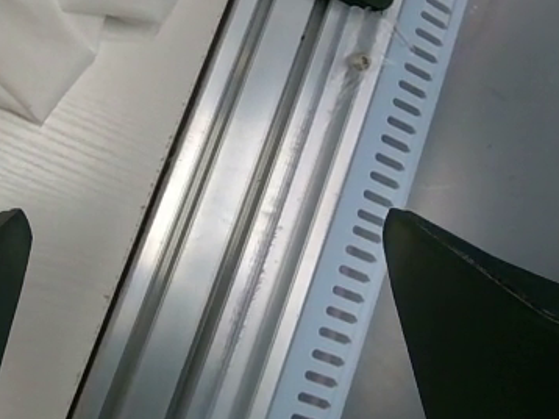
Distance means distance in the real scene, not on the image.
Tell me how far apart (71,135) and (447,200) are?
208 mm

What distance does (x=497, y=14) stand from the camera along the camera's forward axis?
372 mm

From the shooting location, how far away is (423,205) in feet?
1.144

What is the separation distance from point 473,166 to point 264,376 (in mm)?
167

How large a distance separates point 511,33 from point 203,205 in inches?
8.60

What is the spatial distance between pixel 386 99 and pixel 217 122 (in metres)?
0.097

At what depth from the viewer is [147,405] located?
11.32 inches

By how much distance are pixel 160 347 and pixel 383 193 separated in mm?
142

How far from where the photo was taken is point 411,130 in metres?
0.347

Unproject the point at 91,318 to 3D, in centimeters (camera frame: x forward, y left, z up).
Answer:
(28.0, 8.7, -5.0)

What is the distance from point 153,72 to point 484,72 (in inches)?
7.74

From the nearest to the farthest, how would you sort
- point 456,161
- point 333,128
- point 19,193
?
point 19,193 < point 333,128 < point 456,161

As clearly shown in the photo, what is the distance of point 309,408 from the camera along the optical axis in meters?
0.319

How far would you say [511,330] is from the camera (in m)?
0.094

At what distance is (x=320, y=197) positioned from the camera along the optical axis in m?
0.323

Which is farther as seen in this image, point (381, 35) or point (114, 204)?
point (381, 35)

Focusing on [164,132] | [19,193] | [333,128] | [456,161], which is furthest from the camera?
[456,161]

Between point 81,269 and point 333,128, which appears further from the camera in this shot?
point 333,128

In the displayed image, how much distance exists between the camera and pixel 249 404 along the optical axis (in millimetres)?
306

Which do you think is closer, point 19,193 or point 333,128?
point 19,193

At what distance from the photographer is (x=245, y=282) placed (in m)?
0.307

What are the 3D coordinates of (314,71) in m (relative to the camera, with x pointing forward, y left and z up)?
(0.324, -0.018, 0.074)

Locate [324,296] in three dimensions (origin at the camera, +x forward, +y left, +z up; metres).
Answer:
(0.323, -0.022, -0.044)
